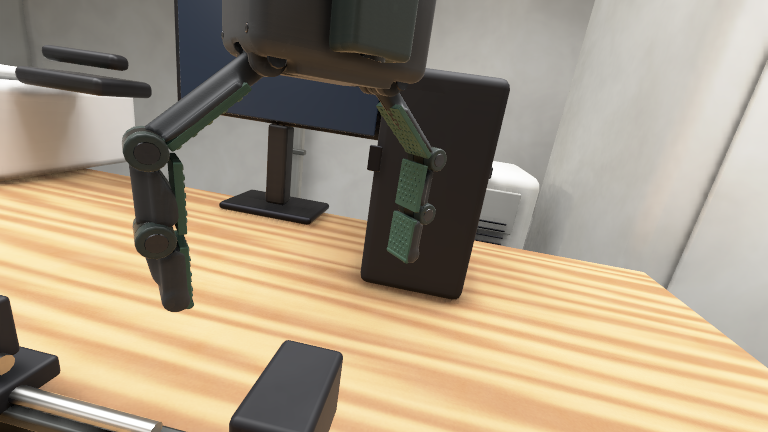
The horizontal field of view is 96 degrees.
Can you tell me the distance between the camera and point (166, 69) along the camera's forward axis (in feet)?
9.084

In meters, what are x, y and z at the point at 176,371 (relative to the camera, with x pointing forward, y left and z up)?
(0.369, 0.222, -0.166)

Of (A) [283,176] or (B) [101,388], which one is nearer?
(B) [101,388]

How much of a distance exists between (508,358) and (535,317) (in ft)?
0.467

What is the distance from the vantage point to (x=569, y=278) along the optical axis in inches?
29.74

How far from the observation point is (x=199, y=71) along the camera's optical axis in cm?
80.4

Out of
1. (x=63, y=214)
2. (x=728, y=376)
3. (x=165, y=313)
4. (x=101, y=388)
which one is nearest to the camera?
(x=101, y=388)

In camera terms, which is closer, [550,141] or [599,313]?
[599,313]

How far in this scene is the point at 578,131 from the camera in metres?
1.490

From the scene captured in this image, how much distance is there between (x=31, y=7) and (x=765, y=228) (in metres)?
4.622

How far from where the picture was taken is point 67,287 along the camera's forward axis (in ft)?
1.571

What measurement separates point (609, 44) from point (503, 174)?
63.5 centimetres

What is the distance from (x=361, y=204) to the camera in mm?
2832

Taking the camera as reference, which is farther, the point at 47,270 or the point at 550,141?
the point at 550,141

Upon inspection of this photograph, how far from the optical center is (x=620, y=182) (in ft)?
3.585

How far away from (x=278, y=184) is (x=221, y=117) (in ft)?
7.621

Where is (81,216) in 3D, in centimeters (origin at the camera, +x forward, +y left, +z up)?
(70.4, 61.7, -0.1)

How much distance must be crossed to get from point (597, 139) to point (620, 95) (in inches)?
6.64

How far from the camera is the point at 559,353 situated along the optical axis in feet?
1.622

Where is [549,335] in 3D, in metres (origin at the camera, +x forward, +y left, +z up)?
(0.534, -0.256, -0.185)

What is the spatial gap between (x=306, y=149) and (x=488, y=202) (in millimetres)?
1778

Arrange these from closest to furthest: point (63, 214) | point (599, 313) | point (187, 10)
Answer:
point (599, 313), point (63, 214), point (187, 10)

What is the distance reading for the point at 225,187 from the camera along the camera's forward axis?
298.1cm
